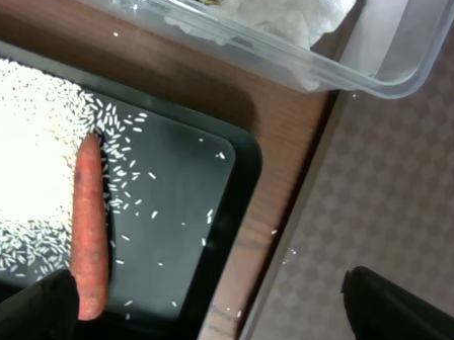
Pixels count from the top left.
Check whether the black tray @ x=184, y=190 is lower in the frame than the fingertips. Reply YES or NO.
NO

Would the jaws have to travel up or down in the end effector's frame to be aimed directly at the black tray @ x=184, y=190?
down

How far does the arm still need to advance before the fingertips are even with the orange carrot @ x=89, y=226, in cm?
11.7 centimeters

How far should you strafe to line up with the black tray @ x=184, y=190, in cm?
left: 1.7 centimeters

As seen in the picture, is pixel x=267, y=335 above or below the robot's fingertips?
below

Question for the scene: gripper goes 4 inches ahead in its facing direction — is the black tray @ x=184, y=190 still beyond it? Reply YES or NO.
YES

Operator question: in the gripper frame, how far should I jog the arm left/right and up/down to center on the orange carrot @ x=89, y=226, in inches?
left: 3.2 inches / down: 2.5 inches

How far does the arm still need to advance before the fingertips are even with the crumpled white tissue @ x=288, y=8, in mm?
166 millimeters

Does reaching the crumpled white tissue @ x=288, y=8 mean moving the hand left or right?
right

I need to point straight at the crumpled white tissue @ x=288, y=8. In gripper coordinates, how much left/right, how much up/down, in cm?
right: 5.2 centimeters / up: 7.3 centimeters

